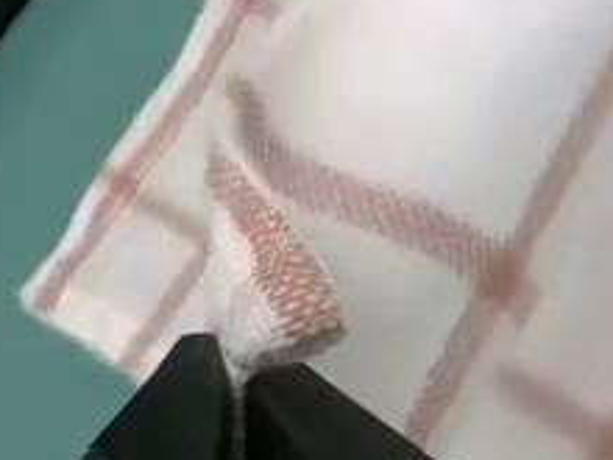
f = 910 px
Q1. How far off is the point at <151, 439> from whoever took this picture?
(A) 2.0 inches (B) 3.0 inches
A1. B

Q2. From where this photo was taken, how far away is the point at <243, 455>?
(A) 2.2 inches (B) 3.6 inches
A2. B

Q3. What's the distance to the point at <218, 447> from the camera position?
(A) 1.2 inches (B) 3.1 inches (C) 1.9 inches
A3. B

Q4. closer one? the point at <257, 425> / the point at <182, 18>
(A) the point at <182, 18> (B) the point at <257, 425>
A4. B

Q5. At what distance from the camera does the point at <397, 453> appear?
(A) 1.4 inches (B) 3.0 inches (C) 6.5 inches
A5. B

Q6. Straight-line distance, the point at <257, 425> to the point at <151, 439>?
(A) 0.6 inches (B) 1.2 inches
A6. A

